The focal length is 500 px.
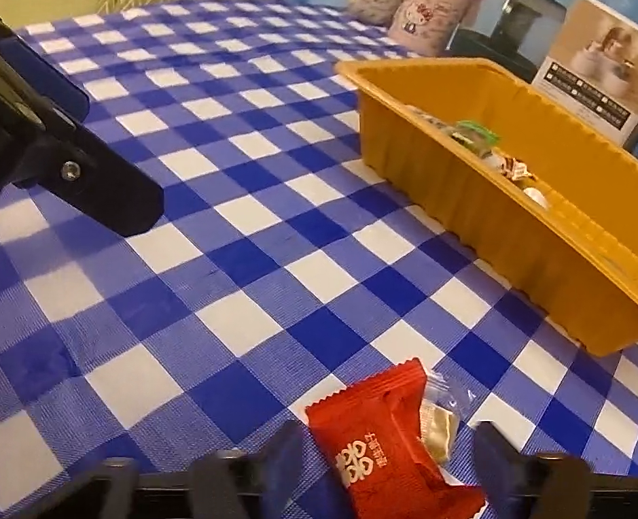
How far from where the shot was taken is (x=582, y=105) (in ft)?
1.665

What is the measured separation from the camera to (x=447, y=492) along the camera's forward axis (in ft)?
0.470

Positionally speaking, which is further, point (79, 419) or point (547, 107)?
point (547, 107)

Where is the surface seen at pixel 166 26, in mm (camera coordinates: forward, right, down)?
(464, -160, -237)

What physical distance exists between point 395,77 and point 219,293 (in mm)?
220

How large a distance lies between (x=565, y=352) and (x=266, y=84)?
0.314 meters

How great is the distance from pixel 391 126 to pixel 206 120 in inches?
5.00

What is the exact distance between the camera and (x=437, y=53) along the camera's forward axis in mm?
680

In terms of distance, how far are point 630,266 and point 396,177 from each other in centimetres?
21.0

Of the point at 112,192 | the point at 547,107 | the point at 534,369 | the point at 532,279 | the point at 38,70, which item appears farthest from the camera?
the point at 547,107

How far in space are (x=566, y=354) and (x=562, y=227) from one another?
0.246 feet

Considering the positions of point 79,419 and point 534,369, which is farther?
point 534,369

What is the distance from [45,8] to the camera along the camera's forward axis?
41.93 inches

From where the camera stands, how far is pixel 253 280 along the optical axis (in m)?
0.236

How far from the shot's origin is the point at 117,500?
0.237ft

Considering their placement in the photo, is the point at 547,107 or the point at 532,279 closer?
the point at 532,279

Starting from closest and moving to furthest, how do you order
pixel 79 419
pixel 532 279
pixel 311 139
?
1. pixel 79 419
2. pixel 532 279
3. pixel 311 139

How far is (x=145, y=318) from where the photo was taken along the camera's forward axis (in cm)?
20.0

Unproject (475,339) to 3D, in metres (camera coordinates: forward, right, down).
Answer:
(0.249, 0.079, 0.040)

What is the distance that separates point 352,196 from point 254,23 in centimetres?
33.3

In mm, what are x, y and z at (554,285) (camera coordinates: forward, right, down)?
(268, 133, 13)

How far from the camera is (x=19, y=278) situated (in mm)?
194

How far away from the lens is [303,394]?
19.5 centimetres
